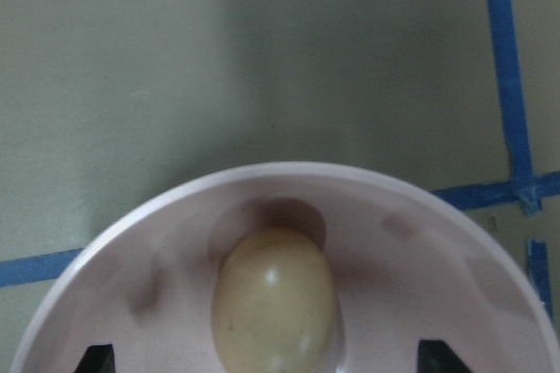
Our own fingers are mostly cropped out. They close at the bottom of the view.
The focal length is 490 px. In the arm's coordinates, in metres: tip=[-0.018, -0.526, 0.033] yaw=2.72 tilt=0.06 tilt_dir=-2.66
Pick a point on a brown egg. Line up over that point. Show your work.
Brown egg: pixel (275, 310)
Spot straight below the gripper: (261, 355)
Gap right in the picture ~ 0.004 m
Gap up in the picture ~ 0.015 m
Picture right, in the arm's axes = (cos(yaw), sin(yaw)) = (cos(2.72), sin(2.72)) = (-0.912, 0.409)
Picture up, in the arm's axes = (-sin(yaw), cos(yaw)) = (-0.409, -0.912)
Move = gap right * picture right + gap up * picture up = 0.004 * (-0.912, 0.409) + 0.015 * (-0.409, -0.912) = (-0.010, -0.012) m
Goal = tip + move = (-0.018, -0.526) + (-0.010, -0.012) = (-0.028, -0.538) m
Length of the move = sqrt((-0.010)**2 + (-0.012)**2) = 0.016 m
Lined up before moving (within 0.02 m)? 0.016 < 0.02, so yes
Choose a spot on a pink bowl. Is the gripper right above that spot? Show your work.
Pink bowl: pixel (146, 252)
Spot straight below the gripper: (261, 355)
Gap right in the picture ~ -0.038 m
Gap up in the picture ~ 0.032 m
Picture right, in the arm's axes = (cos(yaw), sin(yaw)) = (cos(2.72), sin(2.72)) = (-0.912, 0.409)
Picture up, in the arm's axes = (-sin(yaw), cos(yaw)) = (-0.409, -0.912)
Move = gap right * picture right + gap up * picture up = -0.038 * (-0.912, 0.409) + 0.032 * (-0.409, -0.912) = (0.022, -0.045) m
Goal = tip + move = (-0.018, -0.526) + (0.022, -0.045) = (0.004, -0.571) m
Length of the move = sqrt(0.022**2 + (-0.045)**2) = 0.050 m
Lined up (within 0.02 m)? 0.050 >= 0.02, so no
